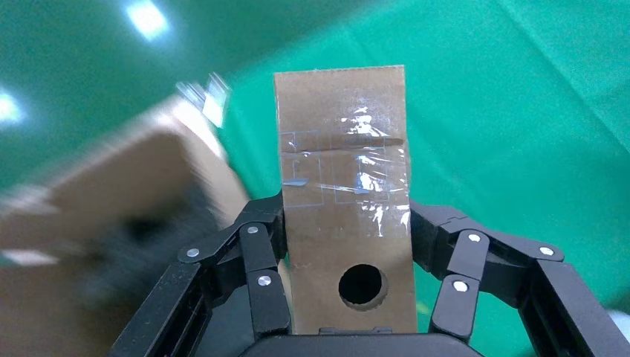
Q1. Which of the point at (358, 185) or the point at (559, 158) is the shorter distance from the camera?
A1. The point at (358, 185)

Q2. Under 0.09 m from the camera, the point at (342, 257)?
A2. No

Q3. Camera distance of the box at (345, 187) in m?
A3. 0.129 m

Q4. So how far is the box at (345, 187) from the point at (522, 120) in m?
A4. 0.227 m

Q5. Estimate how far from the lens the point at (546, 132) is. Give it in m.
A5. 0.272 m

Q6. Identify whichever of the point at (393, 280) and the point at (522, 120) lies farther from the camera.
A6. The point at (522, 120)

